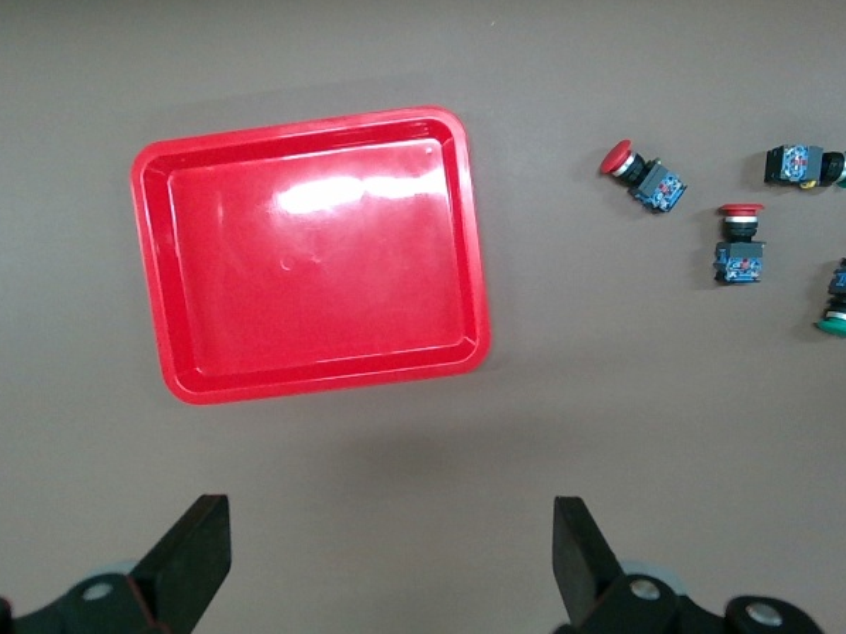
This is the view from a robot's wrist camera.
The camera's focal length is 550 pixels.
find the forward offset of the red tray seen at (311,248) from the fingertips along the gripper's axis Approx. 40.7 cm.
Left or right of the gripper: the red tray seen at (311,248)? Left, judging by the image.
